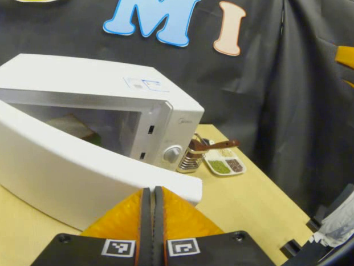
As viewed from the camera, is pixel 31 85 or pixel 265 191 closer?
pixel 31 85

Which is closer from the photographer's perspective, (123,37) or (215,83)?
(123,37)

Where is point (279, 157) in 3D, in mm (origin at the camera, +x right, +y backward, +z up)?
(592, -929, -177)

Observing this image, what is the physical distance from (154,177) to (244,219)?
1.465ft

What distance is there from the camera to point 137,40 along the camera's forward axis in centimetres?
59.1

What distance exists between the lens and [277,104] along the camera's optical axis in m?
0.889

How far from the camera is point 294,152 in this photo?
920 millimetres

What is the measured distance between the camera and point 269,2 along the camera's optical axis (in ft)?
2.405

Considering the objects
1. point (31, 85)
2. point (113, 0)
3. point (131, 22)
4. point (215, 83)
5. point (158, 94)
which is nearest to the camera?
point (31, 85)

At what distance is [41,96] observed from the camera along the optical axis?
22.6cm

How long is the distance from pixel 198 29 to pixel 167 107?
22.45 inches

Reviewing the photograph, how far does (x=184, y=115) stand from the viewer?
13.90 inches

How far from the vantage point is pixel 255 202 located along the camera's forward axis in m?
0.528

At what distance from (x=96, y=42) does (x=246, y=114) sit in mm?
861

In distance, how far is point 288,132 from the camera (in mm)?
894

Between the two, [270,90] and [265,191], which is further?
[270,90]

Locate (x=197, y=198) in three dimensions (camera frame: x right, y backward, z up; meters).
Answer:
(0.020, -0.157, -0.068)

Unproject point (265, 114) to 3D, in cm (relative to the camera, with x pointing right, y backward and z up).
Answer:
(52.7, -99.1, 10.1)

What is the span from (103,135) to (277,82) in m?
0.917

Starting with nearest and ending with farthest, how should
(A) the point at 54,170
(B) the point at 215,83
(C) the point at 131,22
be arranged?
1. (A) the point at 54,170
2. (C) the point at 131,22
3. (B) the point at 215,83

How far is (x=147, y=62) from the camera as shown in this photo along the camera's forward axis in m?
0.667

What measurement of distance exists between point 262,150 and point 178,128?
2.795 feet

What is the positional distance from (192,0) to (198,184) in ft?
2.578
